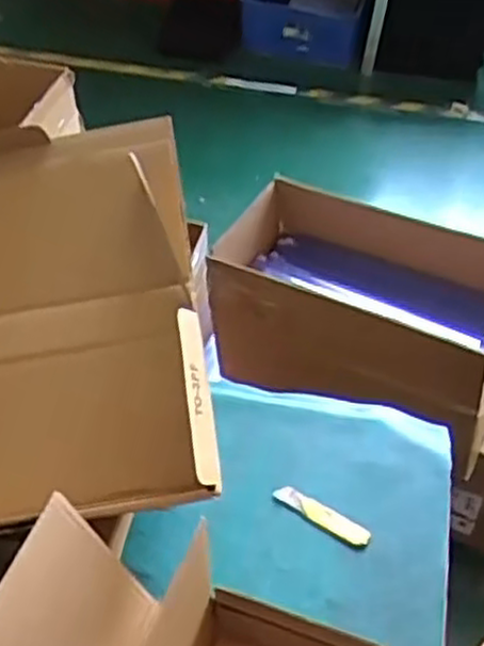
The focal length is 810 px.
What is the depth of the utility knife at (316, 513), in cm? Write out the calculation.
Opposite edges: (276, 489), (369, 543)
Actual span parallel to the image plane ≈ 11.0 cm
Span in the image = √((369 − 276)² + (543 − 489)²) = 108 px
Depth = focal length × actual span ÷ span in the image = 810 × 11.0 ÷ 108 = 82.5 cm
